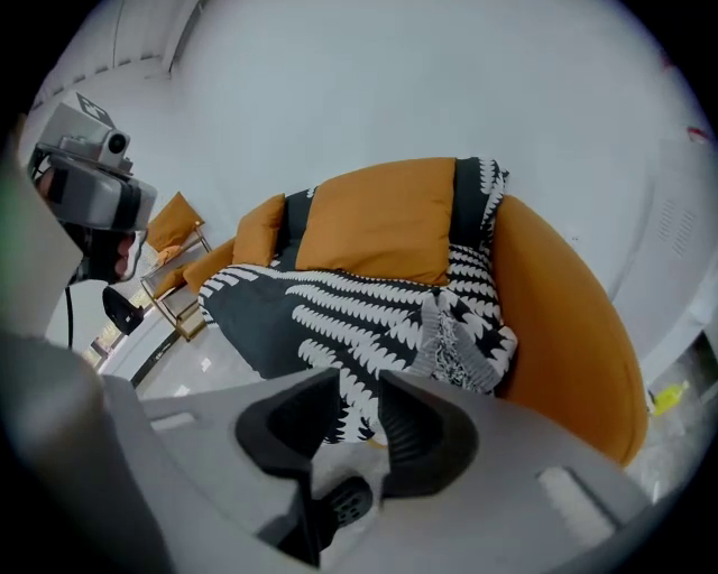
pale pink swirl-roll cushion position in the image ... No pale pink swirl-roll cushion visible
